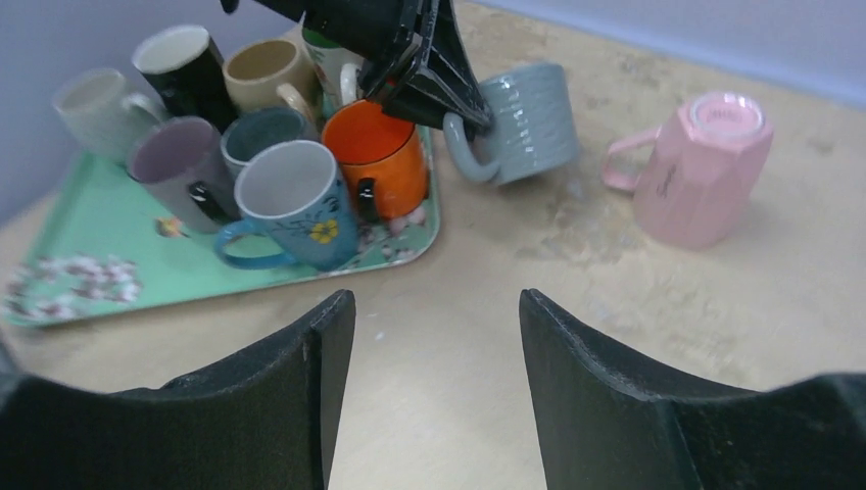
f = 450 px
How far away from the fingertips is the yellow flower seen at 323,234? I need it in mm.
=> 229 mm
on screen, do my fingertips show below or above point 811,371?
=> above
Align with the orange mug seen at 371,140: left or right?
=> left
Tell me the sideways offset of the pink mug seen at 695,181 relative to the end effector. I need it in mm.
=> 189 mm to the right
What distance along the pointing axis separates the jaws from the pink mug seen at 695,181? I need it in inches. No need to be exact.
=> 6 in
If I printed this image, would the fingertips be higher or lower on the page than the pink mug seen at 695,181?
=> lower
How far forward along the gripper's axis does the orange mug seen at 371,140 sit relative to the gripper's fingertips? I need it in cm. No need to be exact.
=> 26 cm
